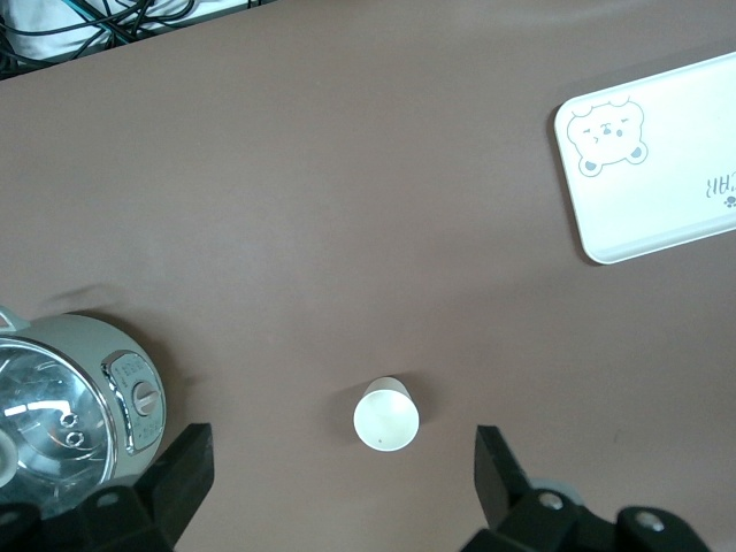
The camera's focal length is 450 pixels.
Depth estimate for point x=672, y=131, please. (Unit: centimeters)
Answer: 58.0
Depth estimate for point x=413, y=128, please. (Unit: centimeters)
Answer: 58.5
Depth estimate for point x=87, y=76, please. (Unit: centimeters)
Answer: 58.2
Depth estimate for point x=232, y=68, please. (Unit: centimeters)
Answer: 58.0
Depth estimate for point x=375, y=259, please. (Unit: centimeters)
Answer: 59.9
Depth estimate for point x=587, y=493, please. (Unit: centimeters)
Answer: 62.3
